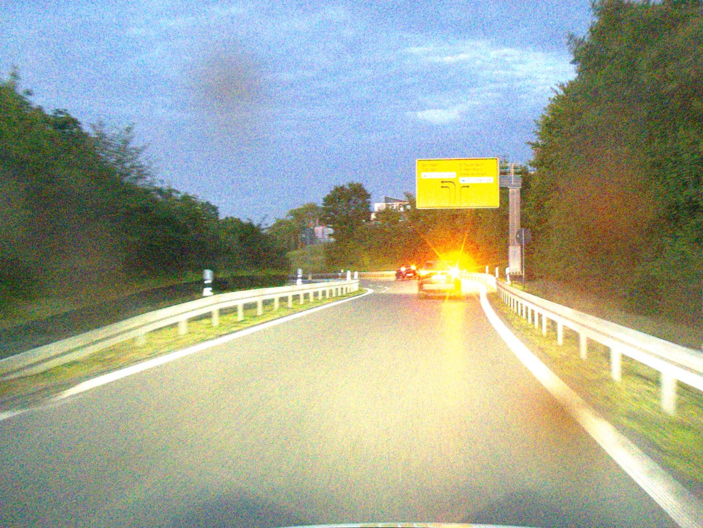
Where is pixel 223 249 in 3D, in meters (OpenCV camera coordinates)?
(-5.75, -0.61, 32.16)

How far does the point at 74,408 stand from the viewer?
7232mm

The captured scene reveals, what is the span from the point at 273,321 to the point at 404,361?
26.5 feet

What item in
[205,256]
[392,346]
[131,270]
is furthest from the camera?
[205,256]

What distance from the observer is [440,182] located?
52.2 metres

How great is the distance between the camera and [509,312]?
68.5ft

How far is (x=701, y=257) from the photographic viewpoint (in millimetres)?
17834

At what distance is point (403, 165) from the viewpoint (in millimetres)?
52325

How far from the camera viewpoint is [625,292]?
2455cm

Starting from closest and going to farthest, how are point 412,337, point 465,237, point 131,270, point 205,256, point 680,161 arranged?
point 412,337 < point 680,161 < point 131,270 < point 205,256 < point 465,237

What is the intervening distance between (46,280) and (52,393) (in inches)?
402

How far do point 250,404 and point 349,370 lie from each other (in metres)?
2.63

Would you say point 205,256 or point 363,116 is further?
point 363,116

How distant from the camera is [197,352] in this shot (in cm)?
1176

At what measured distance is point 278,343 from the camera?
13064 mm

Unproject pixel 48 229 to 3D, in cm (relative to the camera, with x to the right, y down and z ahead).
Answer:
(-948, -102, 2263)

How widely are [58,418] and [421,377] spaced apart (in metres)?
4.37

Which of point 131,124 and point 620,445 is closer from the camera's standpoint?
point 620,445

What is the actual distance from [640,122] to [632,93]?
2304 mm

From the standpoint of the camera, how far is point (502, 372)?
949cm

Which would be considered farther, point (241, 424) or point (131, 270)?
point (131, 270)

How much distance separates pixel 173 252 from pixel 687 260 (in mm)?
16023

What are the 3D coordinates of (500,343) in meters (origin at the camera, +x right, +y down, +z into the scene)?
(2.76, 1.40, 13.00)
